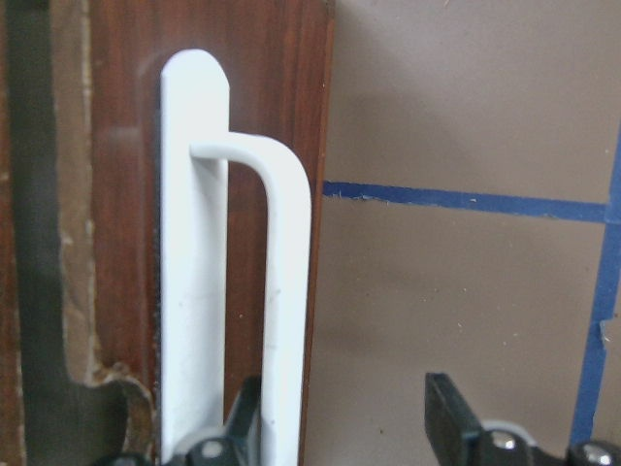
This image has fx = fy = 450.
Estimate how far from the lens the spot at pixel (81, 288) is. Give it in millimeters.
approximately 119 millimeters
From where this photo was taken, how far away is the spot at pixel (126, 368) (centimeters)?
approximately 13 centimeters
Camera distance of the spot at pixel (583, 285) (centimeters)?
approximately 23 centimeters
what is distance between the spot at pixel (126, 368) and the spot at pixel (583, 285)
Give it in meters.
approximately 0.22 meters
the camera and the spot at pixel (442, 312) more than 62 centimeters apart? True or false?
false
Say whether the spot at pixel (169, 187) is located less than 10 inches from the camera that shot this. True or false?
true
